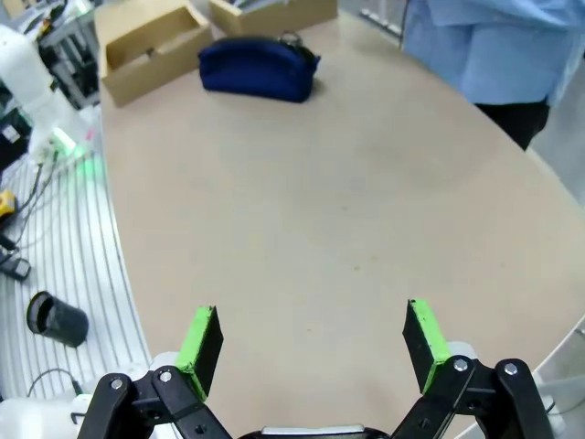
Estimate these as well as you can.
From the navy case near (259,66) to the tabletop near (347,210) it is 0.293m.
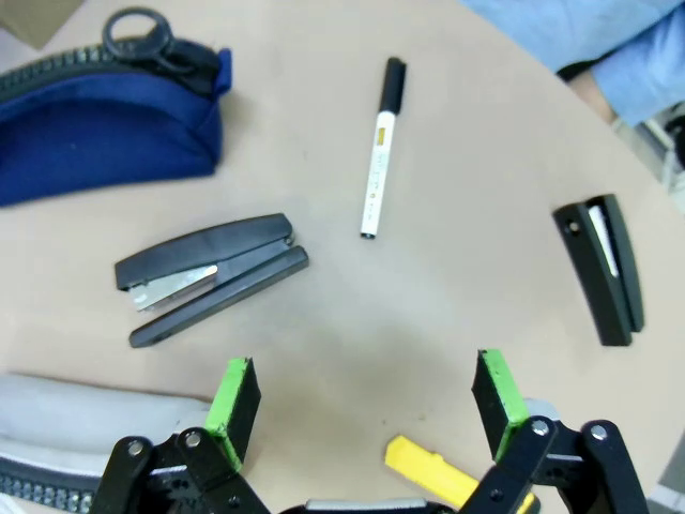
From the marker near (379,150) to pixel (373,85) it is 0.057m.
